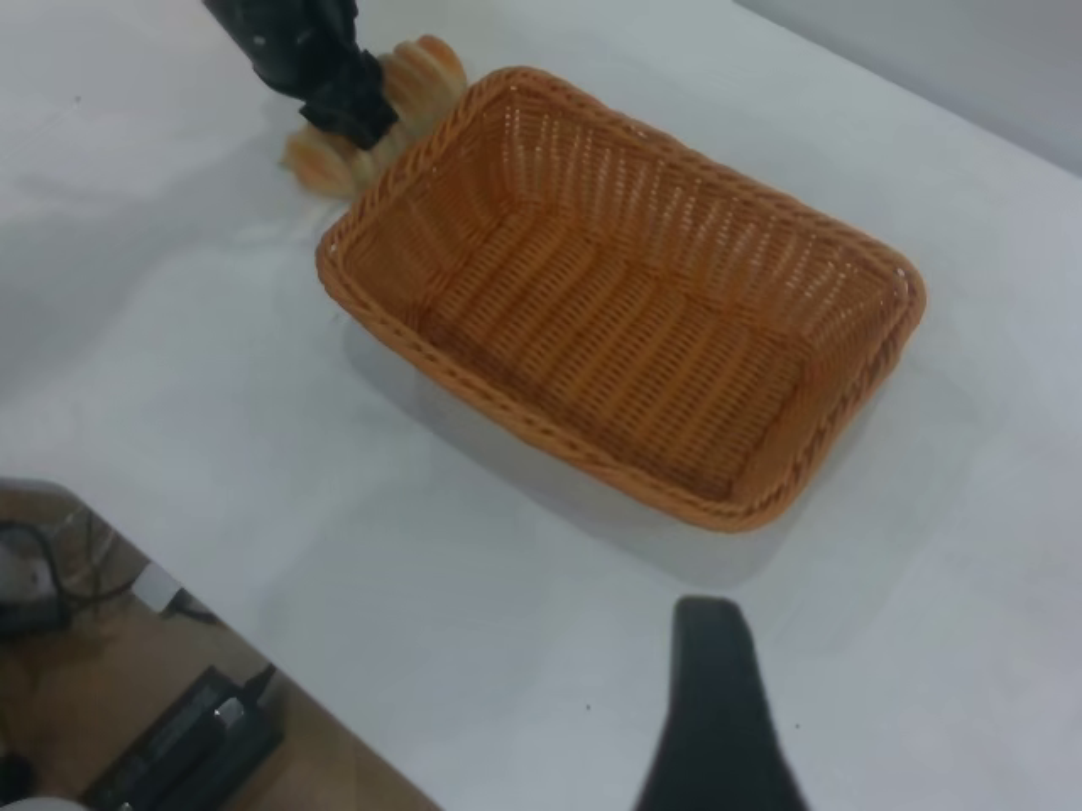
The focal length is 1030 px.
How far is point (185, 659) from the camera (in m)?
1.401
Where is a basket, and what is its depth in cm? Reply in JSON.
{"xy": [660, 320], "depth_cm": 63.6}
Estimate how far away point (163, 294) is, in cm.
66.6
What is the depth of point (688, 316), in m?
0.636
